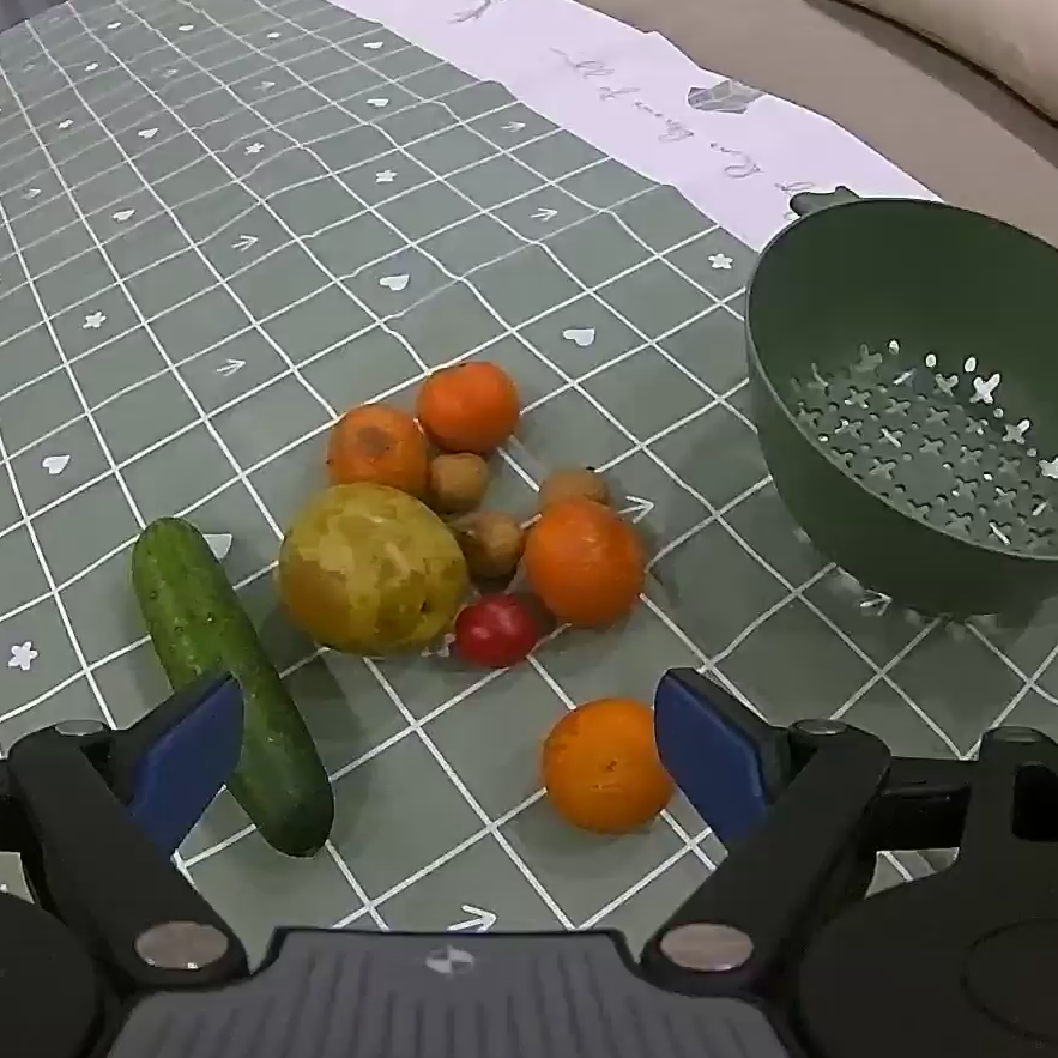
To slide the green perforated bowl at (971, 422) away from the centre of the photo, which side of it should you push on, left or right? left
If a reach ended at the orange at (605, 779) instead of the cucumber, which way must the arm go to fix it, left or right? left
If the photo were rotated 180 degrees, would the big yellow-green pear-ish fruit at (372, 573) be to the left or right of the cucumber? left
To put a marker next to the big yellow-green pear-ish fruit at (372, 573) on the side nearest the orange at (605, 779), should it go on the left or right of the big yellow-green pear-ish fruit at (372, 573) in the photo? right
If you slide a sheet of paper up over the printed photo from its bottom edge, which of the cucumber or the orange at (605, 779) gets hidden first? the orange
